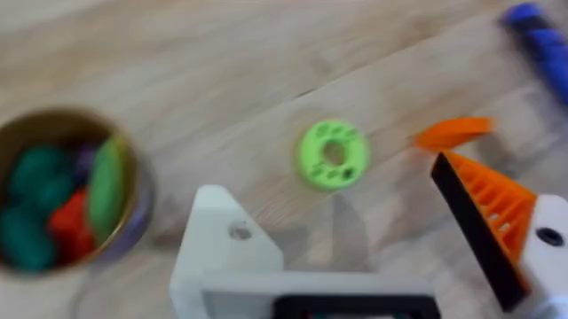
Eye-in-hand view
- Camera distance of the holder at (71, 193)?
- around 13.1 inches
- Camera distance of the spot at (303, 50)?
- around 20.0 inches
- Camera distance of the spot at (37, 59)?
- around 16.8 inches
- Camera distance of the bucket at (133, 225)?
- around 12.2 inches
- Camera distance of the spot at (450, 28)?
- around 22.9 inches
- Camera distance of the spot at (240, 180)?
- around 16.3 inches
